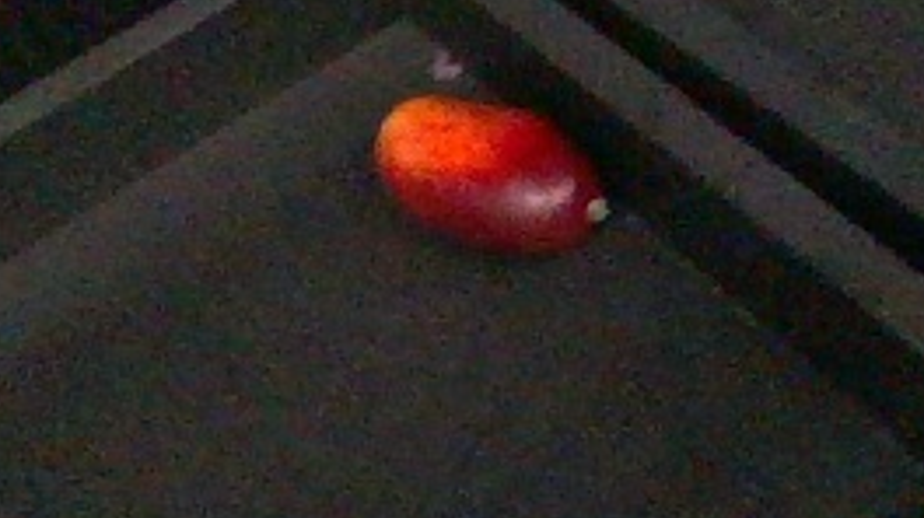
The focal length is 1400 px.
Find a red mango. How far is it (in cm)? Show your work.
Position in the image: (488, 169)
Opposite edges: (477, 245), (500, 107)
Span in pixels = sqrt((500 - 477)^2 + (245 - 107)^2) = 140 px
Physical span: about 6.6 cm
Depth = focal length * physical span / span in pixels = 1400 * 6.6 / 140 = 66.0 cm
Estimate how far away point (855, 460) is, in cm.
55.4
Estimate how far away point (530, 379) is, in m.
0.613
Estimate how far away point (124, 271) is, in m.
0.714
